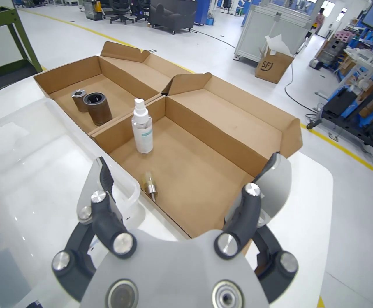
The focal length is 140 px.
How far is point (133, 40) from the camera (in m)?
2.46
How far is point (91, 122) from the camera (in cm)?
37.3
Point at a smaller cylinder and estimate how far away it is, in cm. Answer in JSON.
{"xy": [78, 99], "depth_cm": 35.8}
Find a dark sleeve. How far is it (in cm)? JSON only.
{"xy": [97, 107], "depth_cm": 32.5}
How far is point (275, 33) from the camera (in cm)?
186.4
